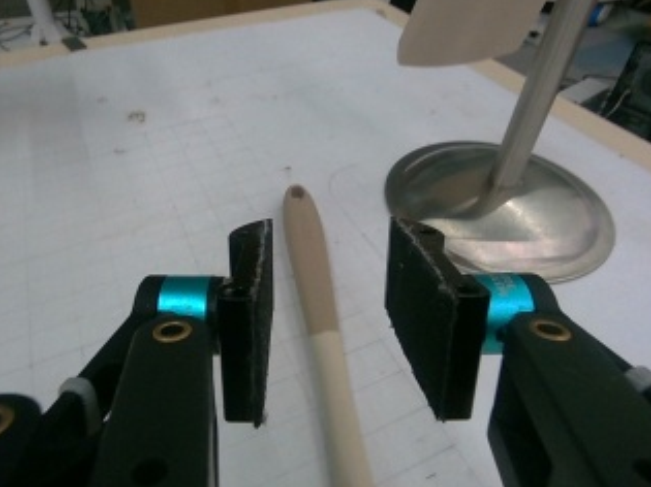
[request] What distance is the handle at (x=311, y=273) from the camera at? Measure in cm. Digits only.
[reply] 24.0
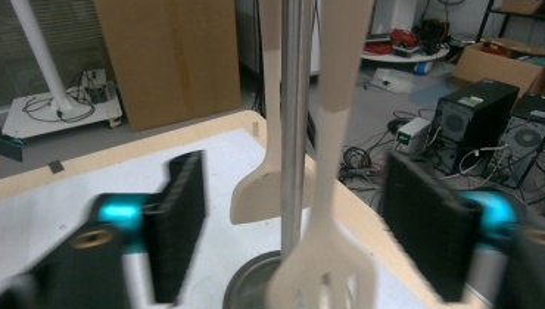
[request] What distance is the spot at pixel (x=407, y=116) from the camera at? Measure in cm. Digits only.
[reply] 204.4
